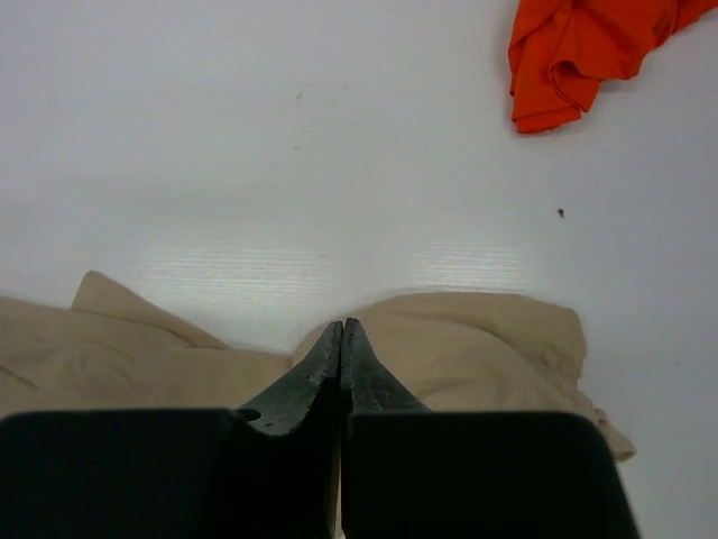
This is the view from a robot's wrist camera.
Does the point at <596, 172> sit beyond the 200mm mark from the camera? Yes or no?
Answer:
Yes
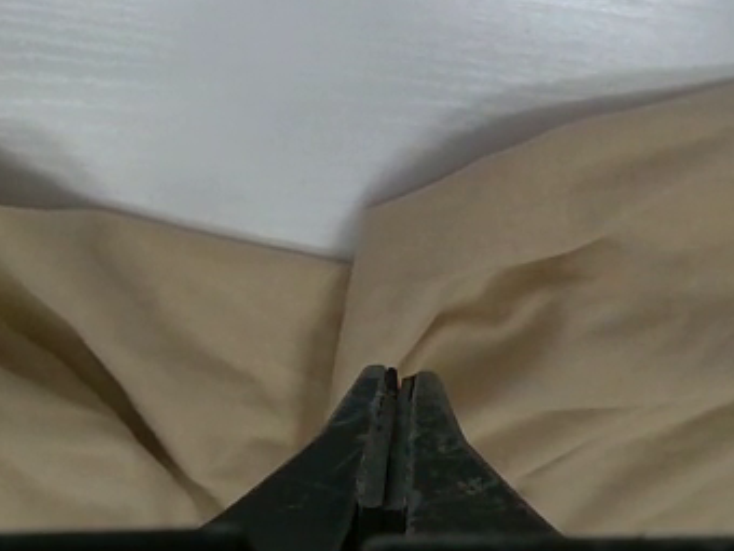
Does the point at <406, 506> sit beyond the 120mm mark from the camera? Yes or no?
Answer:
No
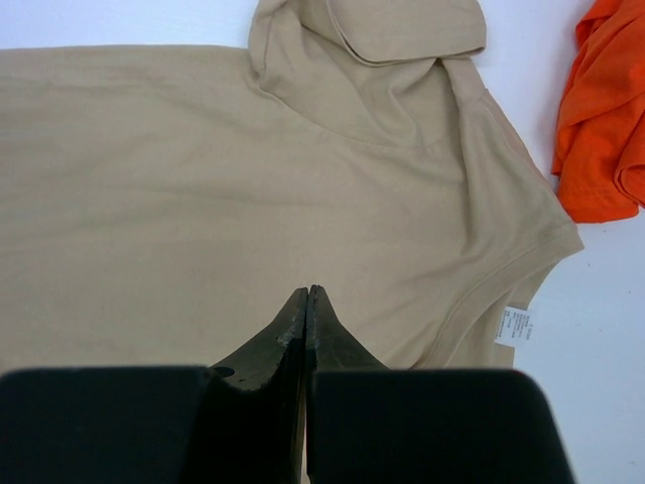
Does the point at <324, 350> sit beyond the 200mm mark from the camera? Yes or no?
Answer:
No
